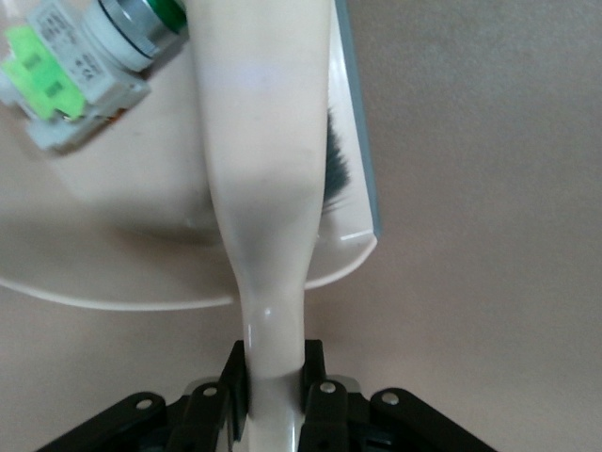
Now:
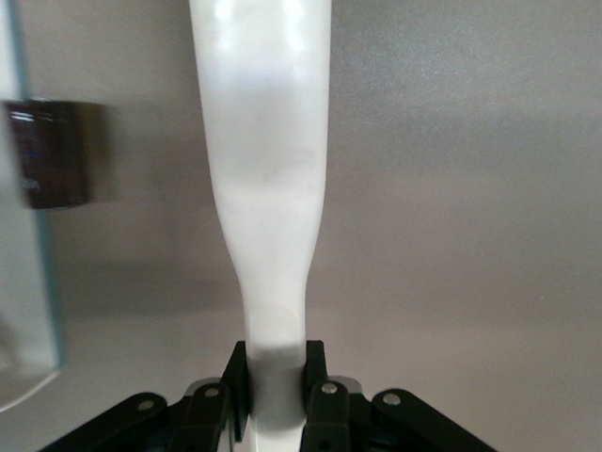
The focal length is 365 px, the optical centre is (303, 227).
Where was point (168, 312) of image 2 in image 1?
[546, 103]
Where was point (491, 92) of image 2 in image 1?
out of view
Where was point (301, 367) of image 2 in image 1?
moved
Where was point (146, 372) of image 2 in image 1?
[516, 220]
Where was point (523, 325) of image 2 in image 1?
out of view
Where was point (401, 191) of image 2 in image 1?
out of view
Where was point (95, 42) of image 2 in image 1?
out of view
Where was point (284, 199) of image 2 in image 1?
moved
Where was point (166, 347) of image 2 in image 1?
[545, 169]
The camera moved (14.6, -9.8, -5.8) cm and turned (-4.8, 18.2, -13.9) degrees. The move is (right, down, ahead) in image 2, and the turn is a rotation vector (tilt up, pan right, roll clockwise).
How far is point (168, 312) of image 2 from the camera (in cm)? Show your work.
Same point in image 1: (546, 103)
Lens distortion: small
With the camera's turn undone = (546, 103) rotated by (4.8, -18.2, 13.9) degrees = (430, 131)
Disparity in x = 430 - 168 = 262 px
Pixels from centre = 430 - 303 = 127 px
Depth = (focal length * move right - pixels from centre * move ahead) / disparity = (365 * 14.6 - 127 * (-5.8)) / 262 = (5329 - (-736.6)) / 262 = 6065.6 / 262 = 23.2 cm
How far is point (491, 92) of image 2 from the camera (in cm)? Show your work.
Same point in image 1: out of view, so can't triangulate
Estimated depth: about 20.5 cm
